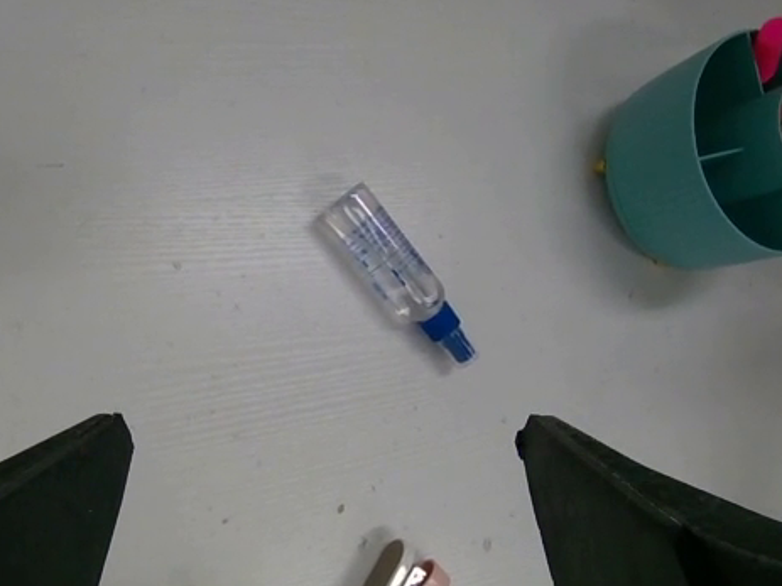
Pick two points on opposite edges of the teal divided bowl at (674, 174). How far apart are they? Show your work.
Actual span ~ 13.6 cm
Opposite edges: (688, 59), (756, 259)
Span in the image = sqrt((756 - 688)**2 + (259 - 59)**2) = 211 px
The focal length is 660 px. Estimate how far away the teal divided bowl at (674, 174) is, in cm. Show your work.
Distance from the camera = focal length * actual span / span in the image = 660 * 13.6 / 211 = 42.5 cm
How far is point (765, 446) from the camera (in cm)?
54.4
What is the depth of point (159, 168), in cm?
37.3
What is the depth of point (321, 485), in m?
0.399
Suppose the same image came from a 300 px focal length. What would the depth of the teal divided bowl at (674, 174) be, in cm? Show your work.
Distance from the camera = focal length * actual span / span in the image = 300 * 13.6 / 211 = 19.3 cm
